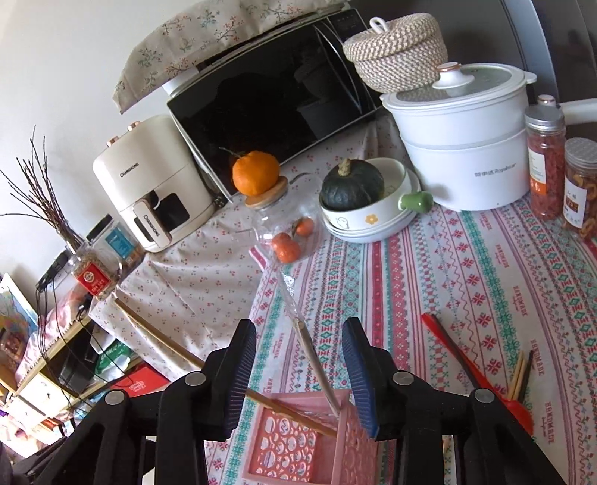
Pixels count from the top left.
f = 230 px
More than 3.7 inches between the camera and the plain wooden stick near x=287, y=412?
yep
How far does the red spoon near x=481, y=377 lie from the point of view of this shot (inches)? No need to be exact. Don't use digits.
eight inches
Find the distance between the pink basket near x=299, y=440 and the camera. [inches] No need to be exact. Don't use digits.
eight inches
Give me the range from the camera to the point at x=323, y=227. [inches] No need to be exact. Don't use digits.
twenty-one inches
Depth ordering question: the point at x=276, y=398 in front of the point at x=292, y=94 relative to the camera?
yep
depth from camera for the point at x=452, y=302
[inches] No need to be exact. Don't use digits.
eleven inches
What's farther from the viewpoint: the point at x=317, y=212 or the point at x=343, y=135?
the point at x=343, y=135
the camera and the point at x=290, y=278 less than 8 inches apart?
nope
